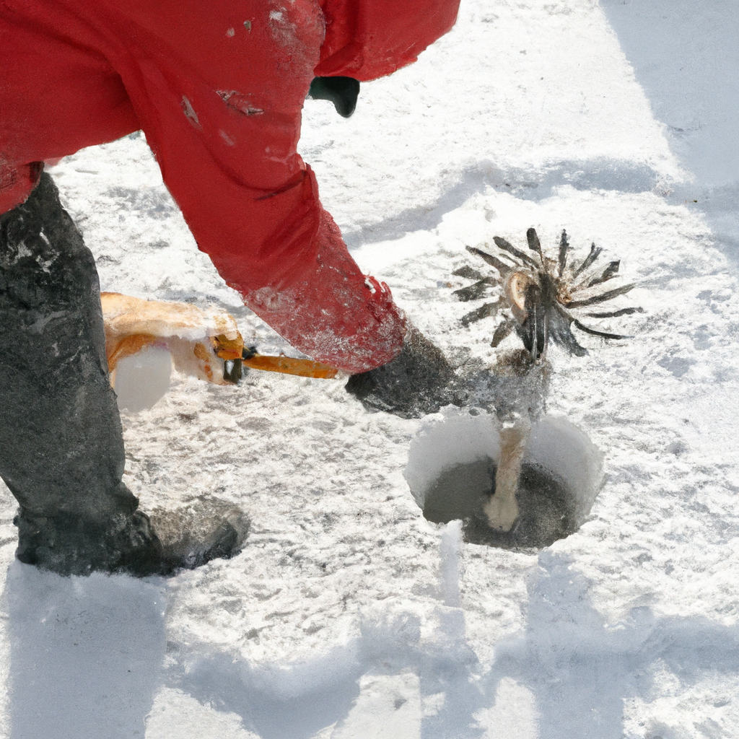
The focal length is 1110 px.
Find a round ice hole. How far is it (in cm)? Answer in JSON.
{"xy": [474, 467], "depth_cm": 161.9}
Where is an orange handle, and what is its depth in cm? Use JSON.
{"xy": [291, 366], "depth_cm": 147.3}
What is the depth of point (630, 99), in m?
2.006
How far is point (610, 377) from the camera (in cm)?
157.2
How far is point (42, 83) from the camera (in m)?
1.010
